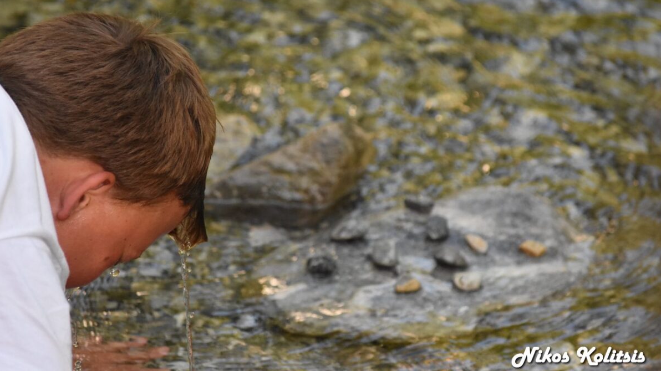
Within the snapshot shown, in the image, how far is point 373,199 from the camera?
7.68 m

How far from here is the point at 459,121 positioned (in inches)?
356

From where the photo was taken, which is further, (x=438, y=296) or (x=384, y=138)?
(x=384, y=138)

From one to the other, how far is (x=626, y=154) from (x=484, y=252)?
2.17m

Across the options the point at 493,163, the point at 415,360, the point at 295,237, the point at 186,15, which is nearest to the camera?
the point at 415,360

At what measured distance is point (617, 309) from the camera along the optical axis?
5.75 meters

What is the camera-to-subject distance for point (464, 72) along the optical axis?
9891 millimetres

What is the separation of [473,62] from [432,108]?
964 millimetres

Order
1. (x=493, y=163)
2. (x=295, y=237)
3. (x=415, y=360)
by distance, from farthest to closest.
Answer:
(x=493, y=163), (x=295, y=237), (x=415, y=360)

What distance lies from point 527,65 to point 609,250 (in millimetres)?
3601

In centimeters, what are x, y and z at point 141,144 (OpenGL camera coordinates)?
(-39, 8, -344)

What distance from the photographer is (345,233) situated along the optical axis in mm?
6785

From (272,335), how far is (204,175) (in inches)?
70.6

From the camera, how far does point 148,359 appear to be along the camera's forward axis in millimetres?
5183

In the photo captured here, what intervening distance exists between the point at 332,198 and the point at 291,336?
222 cm

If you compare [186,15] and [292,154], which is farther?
[186,15]

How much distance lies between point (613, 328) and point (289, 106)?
3805 mm

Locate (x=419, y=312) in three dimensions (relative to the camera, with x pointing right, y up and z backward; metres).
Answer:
(0.31, -0.44, -5.80)

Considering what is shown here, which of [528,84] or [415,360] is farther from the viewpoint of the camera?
[528,84]

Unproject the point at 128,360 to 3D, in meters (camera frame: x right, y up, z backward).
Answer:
(-0.62, -0.54, -5.17)

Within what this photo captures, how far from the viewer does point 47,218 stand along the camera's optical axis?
9.79 feet

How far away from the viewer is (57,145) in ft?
10.8

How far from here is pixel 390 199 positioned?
766 cm
